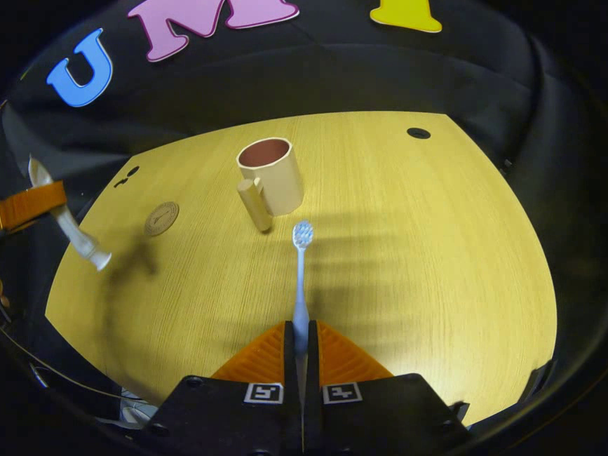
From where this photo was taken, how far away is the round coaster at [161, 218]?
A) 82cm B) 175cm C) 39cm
C
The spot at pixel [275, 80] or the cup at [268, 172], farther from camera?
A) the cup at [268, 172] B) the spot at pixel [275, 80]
B
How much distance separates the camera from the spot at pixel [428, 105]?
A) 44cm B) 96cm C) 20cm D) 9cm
A
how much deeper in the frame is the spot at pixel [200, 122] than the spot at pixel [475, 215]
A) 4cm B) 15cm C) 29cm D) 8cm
C
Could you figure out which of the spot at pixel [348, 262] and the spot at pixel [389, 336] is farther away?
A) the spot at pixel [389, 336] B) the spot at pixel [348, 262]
B
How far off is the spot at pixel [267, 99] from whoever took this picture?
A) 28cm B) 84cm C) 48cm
C
